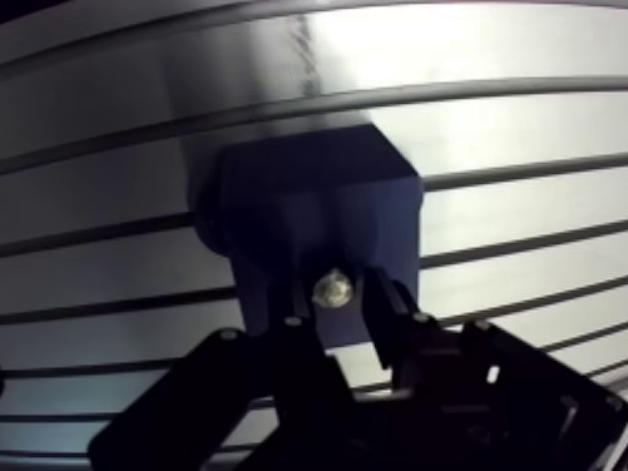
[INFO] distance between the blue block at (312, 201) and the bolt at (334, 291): 4 cm
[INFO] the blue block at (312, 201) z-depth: 17 cm
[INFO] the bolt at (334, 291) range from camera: 18 cm
